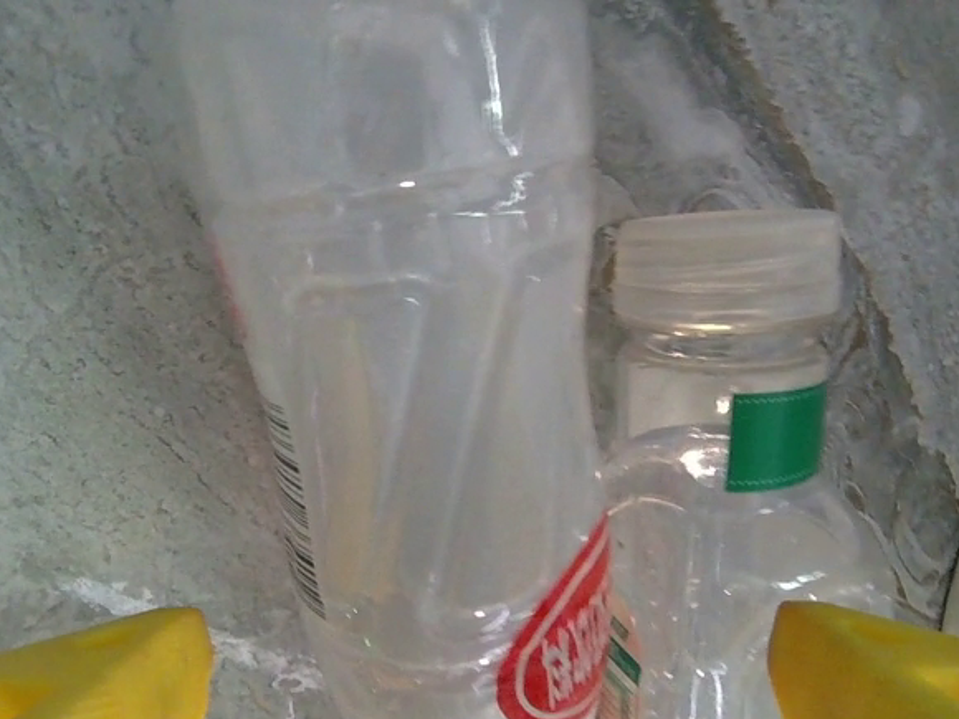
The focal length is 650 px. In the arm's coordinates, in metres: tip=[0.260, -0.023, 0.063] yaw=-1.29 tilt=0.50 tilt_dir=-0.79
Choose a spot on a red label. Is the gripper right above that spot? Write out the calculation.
Red label: at (553, 670)
Where the gripper would land: (480, 633)
Offset right in the picture ≈ 0.013 m
Offset up in the picture ≈ -0.010 m
Picture right, in the arm's axes = (cos(yaw), sin(yaw)) = (cos(-1.29), sin(-1.29)) = (0.277, -0.961)
Picture up, in the arm's axes = (-sin(yaw), cos(yaw)) = (0.961, 0.277)
Move = offset right × picture right + offset up × picture up = 0.013 × (0.277, -0.961) + (-0.010) × (0.961, 0.277) = (-0.006, -0.015) m
Goal = tip + move = (0.260, -0.023) + (-0.006, -0.015) = (0.254, -0.038) m
Length of the move = √((-0.006)² + (-0.015)²) = 0.016 m
Lined up (within 0.02 m)? 0.016 < 0.02, so yes
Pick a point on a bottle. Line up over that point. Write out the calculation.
Bottle: at (394, 147)
Where the gripper would land: (480, 633)
Offset right in the picture ≈ -0.012 m
Offset up in the picture ≈ 0.065 m
Picture right, in the arm's axes = (cos(yaw), sin(yaw)) = (cos(-1.29), sin(-1.29)) = (0.277, -0.961)
Picture up, in the arm's axes = (-sin(yaw), cos(yaw)) = (0.961, 0.277)
Move = offset right × picture right + offset up × picture up = -0.012 × (0.277, -0.961) + 0.065 × (0.961, 0.277) = (0.059, 0.030) m
Goal = tip + move = (0.260, -0.023) + (0.059, 0.030) = (0.319, 0.007) m
Length of the move = √(0.059² + 0.030²) = 0.066 m
Already lined up (within 0.02 m)? 0.066 ≥ 0.02, so no
